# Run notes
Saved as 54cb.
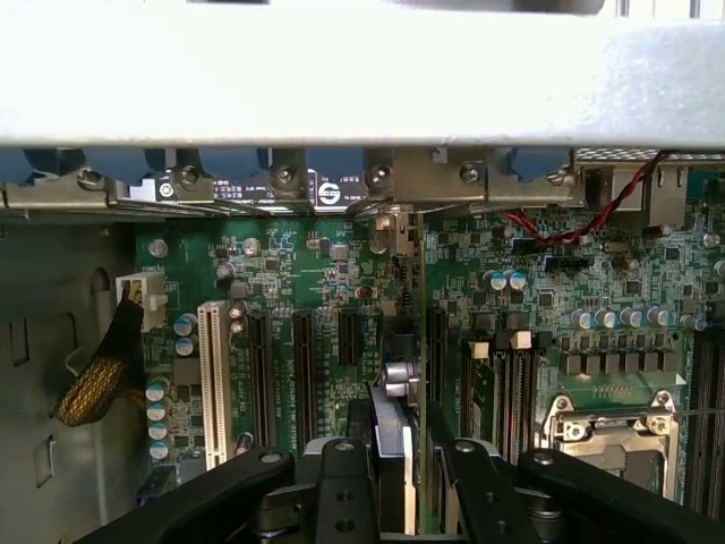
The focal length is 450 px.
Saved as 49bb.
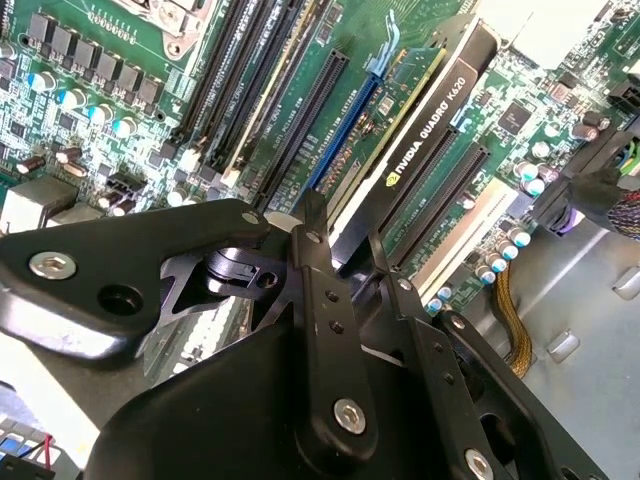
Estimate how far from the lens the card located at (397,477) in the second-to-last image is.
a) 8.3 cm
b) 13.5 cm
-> b) 13.5 cm
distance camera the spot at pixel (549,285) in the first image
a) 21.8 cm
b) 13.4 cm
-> a) 21.8 cm
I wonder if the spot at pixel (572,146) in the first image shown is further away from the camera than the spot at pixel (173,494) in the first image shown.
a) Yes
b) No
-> b) No
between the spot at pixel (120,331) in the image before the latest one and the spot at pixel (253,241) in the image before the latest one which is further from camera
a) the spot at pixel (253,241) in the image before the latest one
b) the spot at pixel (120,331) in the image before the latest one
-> a) the spot at pixel (253,241) in the image before the latest one
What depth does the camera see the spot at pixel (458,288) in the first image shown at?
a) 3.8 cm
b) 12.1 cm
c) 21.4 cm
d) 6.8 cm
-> c) 21.4 cm
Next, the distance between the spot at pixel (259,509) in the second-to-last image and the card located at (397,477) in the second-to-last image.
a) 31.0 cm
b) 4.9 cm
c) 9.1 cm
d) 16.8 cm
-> b) 4.9 cm
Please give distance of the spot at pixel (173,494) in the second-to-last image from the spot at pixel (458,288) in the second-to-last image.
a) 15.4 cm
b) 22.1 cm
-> a) 15.4 cm
